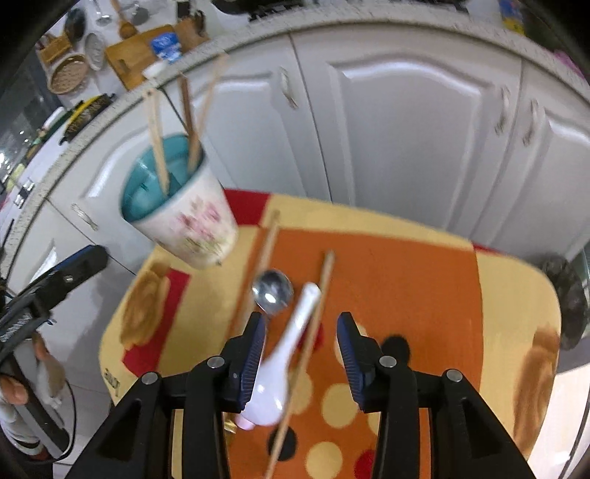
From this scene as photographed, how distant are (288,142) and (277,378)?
1.793 ft

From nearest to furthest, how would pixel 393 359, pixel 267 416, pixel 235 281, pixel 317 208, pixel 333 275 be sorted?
pixel 393 359 → pixel 267 416 → pixel 333 275 → pixel 235 281 → pixel 317 208

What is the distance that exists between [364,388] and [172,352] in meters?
0.240

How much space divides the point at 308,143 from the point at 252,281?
427mm

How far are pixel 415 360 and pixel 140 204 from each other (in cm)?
34.2

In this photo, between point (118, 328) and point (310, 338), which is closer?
point (310, 338)

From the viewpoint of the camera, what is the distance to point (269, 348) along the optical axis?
0.668 ft

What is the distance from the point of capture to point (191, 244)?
0.760ft

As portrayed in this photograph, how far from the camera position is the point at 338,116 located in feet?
1.370

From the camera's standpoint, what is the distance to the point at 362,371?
2.84 inches

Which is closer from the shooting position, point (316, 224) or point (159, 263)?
point (316, 224)

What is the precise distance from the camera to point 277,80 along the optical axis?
379 mm

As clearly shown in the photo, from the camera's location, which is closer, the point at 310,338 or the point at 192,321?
the point at 310,338

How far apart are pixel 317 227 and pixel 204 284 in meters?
0.155

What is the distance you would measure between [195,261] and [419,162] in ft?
1.606

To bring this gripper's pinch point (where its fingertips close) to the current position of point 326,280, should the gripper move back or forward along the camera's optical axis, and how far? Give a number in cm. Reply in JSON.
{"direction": "forward", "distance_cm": 9.1}

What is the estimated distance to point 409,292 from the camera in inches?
7.74

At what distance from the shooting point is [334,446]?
14.1 centimetres

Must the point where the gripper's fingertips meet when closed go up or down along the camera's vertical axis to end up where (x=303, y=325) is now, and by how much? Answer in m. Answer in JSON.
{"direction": "down", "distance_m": 0.022}

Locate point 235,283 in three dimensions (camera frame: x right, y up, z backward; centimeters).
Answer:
(-7.1, -2.5, -25.4)

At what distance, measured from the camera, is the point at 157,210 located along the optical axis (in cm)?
17.8

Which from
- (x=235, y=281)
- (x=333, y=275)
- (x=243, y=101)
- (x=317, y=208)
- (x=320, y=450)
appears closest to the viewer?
(x=320, y=450)

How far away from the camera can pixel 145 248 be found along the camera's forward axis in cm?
59.9

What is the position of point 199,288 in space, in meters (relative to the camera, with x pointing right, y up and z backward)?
(-0.121, -0.034, -0.263)

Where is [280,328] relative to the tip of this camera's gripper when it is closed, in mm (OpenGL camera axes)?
(-17, -28, -82)

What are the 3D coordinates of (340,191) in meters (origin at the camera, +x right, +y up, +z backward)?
(0.125, 0.203, -0.629)

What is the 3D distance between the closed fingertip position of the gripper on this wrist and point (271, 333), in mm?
92
